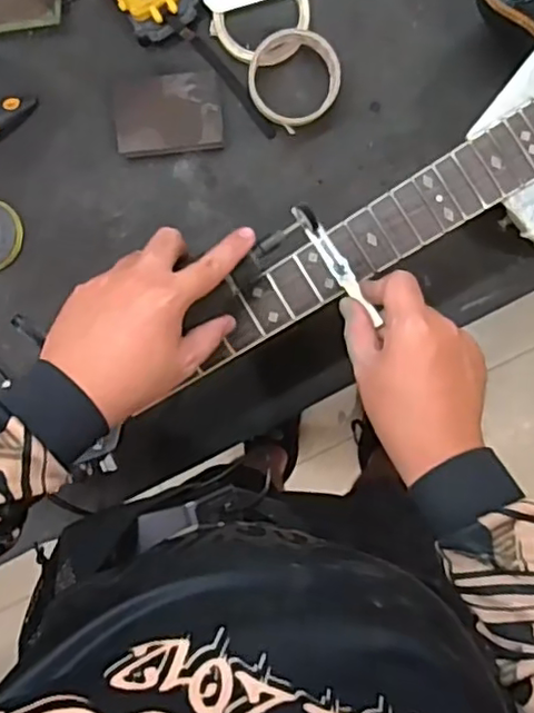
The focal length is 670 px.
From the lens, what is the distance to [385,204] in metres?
0.536

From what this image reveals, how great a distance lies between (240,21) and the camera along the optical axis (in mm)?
623

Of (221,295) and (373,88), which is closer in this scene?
(221,295)

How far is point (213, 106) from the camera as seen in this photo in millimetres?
618

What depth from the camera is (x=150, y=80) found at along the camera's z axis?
24.42 inches

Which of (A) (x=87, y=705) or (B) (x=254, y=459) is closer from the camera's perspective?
(A) (x=87, y=705)

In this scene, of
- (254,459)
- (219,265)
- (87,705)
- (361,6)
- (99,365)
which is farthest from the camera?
(254,459)

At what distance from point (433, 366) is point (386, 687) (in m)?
0.203

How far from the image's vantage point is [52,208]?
65.9 centimetres

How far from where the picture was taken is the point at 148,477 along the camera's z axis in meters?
0.695

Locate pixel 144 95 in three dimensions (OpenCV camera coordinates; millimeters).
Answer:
(-119, -253, 620)

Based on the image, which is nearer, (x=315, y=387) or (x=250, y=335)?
(x=250, y=335)

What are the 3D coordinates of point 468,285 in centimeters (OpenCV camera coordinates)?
(19.5, -7.1, 65.0)

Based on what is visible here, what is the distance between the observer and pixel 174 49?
630mm

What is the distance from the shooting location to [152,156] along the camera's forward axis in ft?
2.122

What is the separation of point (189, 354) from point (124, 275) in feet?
0.243

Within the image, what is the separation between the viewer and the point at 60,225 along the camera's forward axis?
66.2 cm

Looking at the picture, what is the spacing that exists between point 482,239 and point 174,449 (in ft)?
1.214

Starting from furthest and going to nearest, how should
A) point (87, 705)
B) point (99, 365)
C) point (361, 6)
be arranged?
point (361, 6), point (99, 365), point (87, 705)

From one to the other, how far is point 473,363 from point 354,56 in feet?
1.086

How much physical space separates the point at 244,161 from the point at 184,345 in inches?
9.69

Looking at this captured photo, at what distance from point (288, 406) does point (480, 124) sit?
316 mm

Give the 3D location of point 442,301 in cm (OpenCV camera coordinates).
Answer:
(17.0, -5.6, 65.5)
